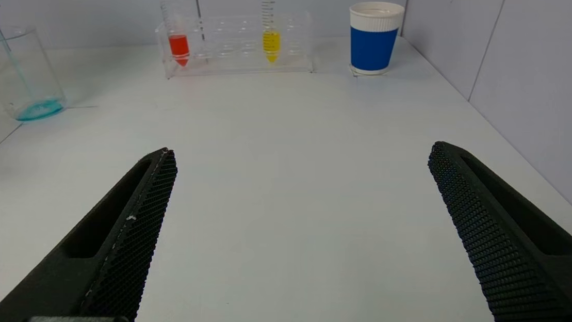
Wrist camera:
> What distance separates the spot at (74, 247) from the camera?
7.8 centimeters
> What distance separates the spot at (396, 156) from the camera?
35.8 centimeters
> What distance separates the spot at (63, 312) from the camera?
6.3 centimeters
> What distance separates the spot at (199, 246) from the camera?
26.6 centimeters
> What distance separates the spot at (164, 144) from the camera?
38.6 centimeters
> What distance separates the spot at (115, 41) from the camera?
67.3 centimeters
